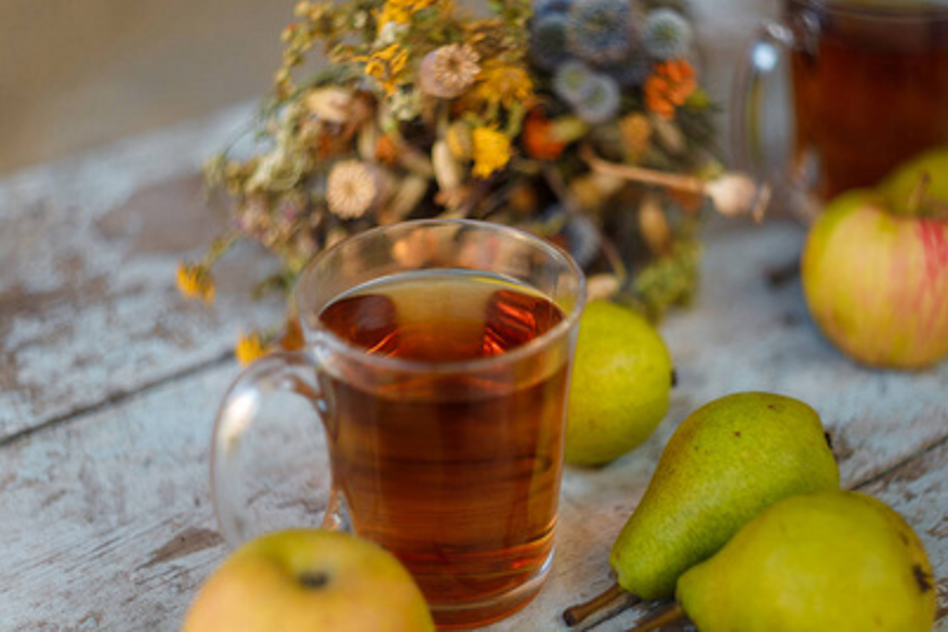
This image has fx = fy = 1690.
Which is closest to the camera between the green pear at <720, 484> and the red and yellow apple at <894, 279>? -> the green pear
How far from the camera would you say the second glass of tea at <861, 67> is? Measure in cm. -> 69.2 centimeters
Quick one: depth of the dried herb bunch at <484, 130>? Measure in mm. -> 612 millimeters
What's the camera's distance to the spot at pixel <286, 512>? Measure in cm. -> 57.2 centimeters
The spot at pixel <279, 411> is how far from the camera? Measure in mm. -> 620 millimeters
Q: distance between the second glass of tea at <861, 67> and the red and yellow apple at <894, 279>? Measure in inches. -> 4.6 inches
